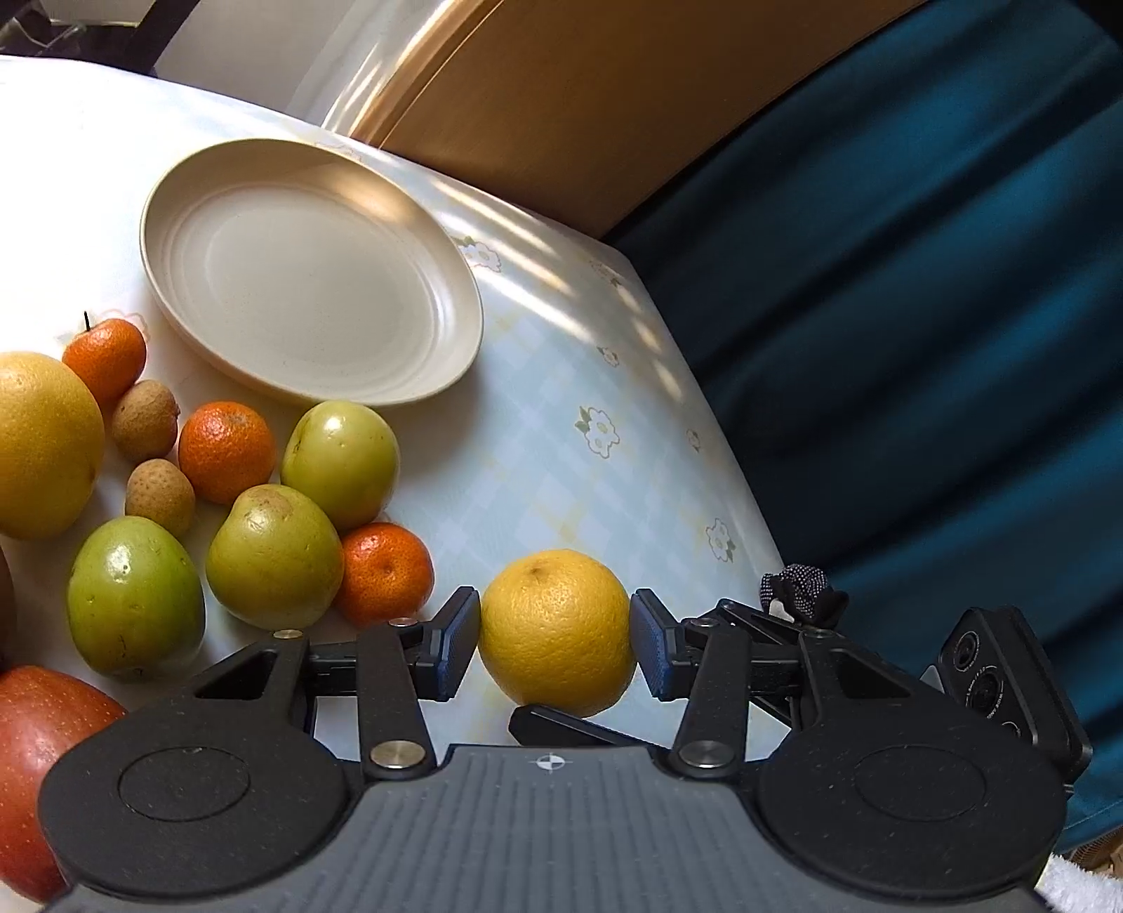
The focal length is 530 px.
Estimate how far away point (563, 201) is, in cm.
52.9
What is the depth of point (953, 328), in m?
0.425
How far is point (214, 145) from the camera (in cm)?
19.0
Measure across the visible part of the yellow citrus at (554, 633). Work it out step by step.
True span ≈ 5.0 cm
Opposite edges: (546, 550), (563, 710)
Span in the image = √((563 - 546)² + (710 - 550)²) = 161 px
